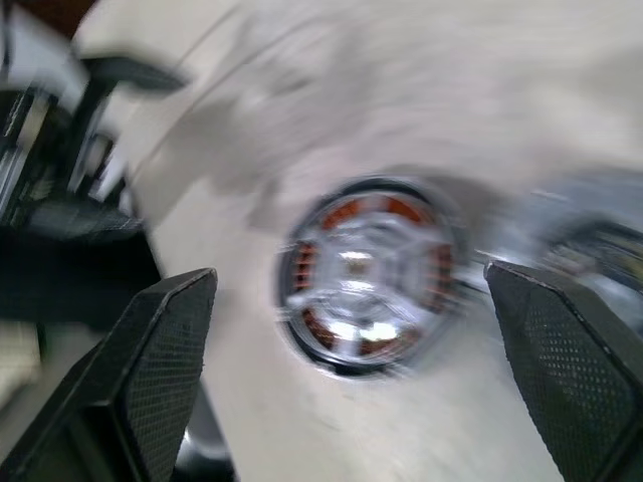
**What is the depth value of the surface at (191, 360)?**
about 8.4 cm

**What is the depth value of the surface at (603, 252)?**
about 14.1 cm

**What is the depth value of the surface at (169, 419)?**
about 7.1 cm

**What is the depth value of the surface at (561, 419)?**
about 7.2 cm

